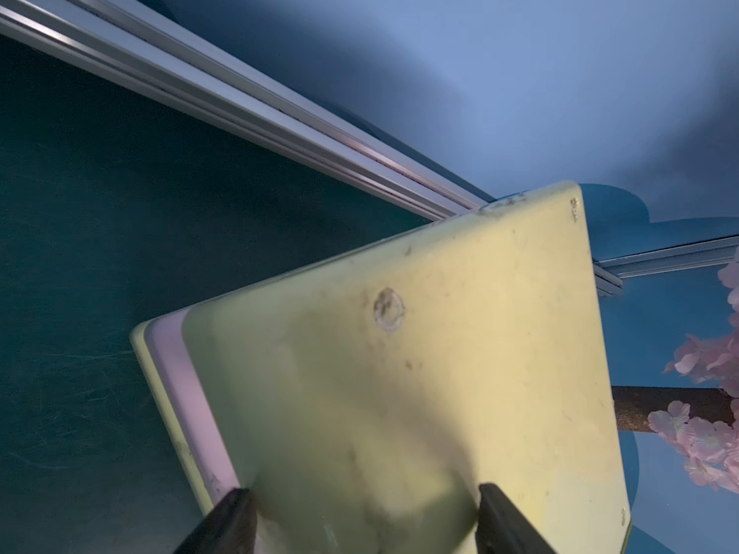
Operator: Estimate the distance from the camera to pixel (226,21).
A. 23.6 cm
B. 60.0 cm
C. 95.7 cm
D. 37.6 cm
Robot: A.
Operator: Estimate the distance from the camera to pixel (428,291).
A. 2.8 cm
B. 6.1 cm
C. 4.1 cm
D. 9.0 cm
Robot: D.
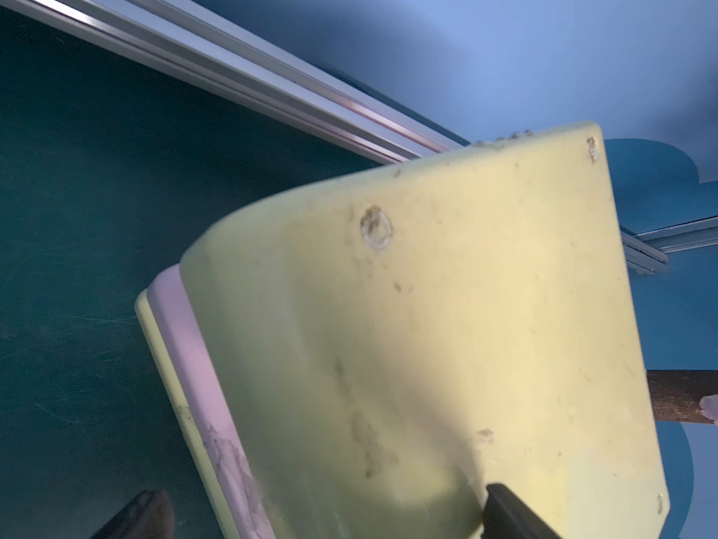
Operator: Estimate the distance from the camera to pixel (351,282).
A. 3.9 cm
B. 8.0 cm
Robot: B.
Operator: Estimate the distance from the camera to pixel (132,98).
A. 25.6 cm
B. 14.3 cm
Robot: A.
